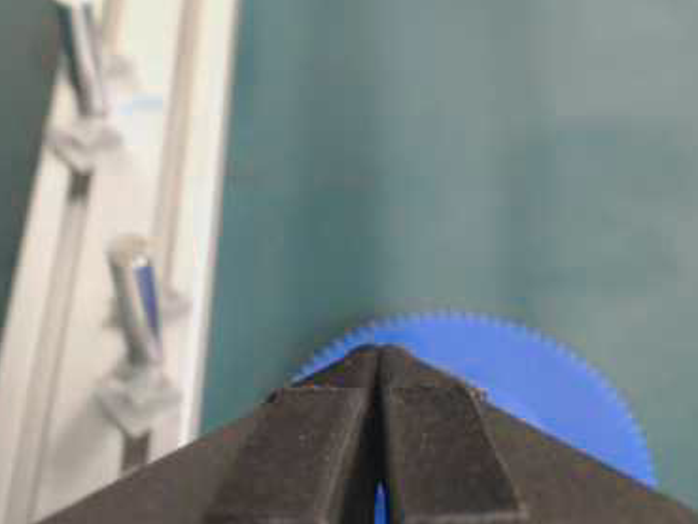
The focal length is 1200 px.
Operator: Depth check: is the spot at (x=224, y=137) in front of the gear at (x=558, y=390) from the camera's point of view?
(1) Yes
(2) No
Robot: 2
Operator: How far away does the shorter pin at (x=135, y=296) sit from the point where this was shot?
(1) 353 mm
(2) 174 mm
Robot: 1
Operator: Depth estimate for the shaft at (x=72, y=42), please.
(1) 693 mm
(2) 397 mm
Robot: 2
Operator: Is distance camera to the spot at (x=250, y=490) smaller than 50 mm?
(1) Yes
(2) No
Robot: 2
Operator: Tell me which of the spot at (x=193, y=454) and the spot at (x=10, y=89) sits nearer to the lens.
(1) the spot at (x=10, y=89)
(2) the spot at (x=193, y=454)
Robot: 2
